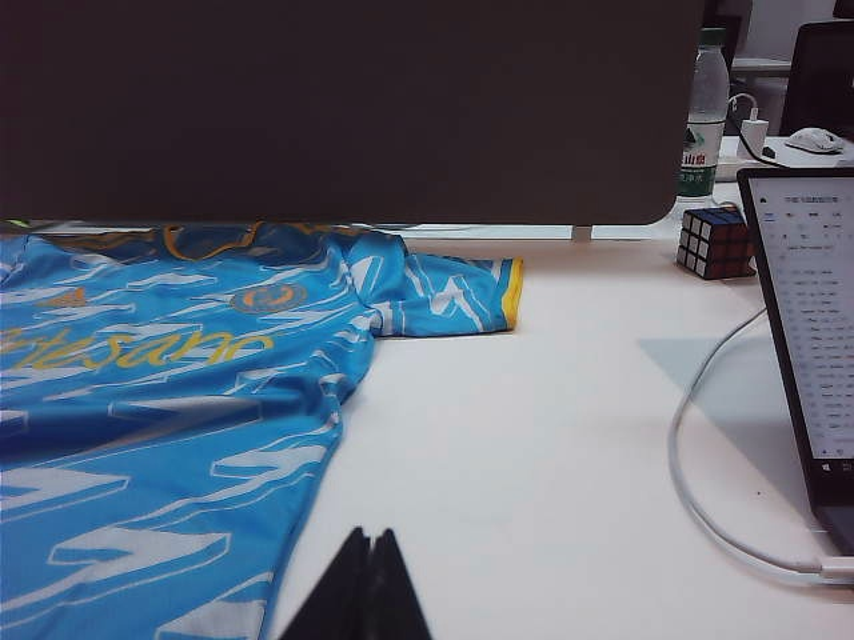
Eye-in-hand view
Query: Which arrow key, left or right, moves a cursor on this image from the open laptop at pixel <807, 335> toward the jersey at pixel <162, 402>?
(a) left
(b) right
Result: (a) left
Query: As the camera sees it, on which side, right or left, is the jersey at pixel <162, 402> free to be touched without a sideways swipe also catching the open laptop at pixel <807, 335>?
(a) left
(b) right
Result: (a) left
